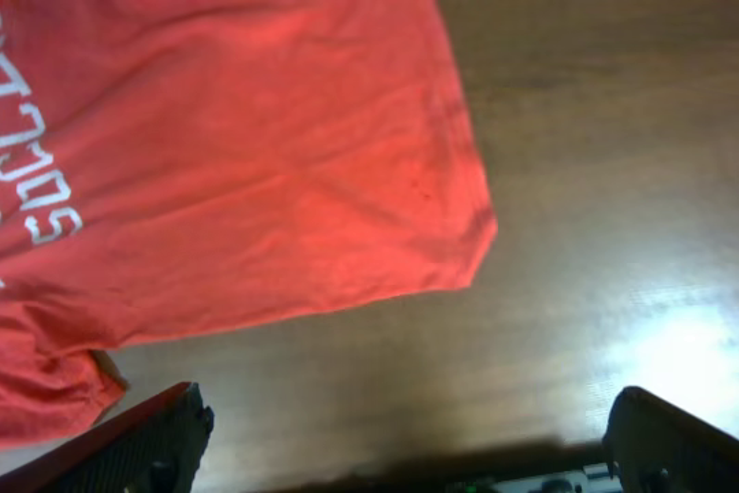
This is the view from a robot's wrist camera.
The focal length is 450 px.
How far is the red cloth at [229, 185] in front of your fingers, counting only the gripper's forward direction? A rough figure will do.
Around 0.30 m
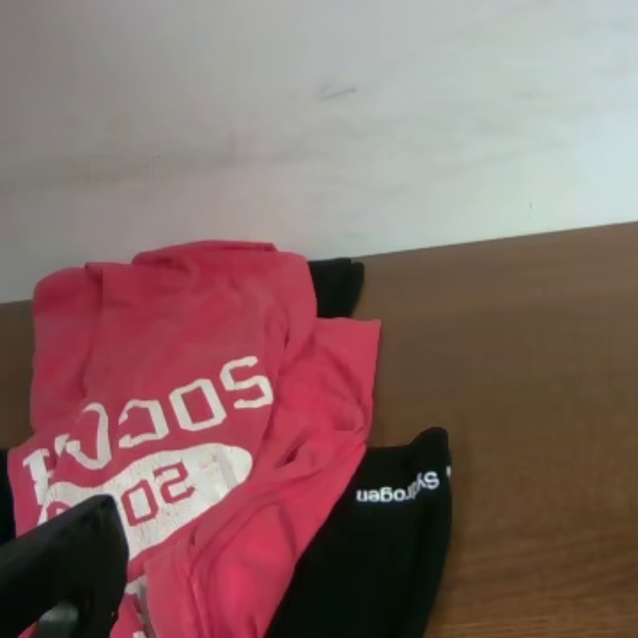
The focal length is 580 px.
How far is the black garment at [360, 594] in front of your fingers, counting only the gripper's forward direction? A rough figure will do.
Around 0.11 m
